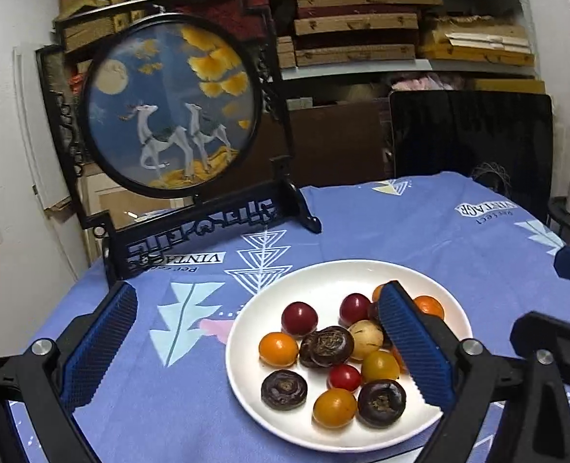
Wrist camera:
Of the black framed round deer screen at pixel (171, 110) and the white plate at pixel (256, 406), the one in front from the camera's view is the white plate.
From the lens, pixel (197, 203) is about four hundred ninety millimetres away.
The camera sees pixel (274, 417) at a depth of two hundred twenty-six millimetres.
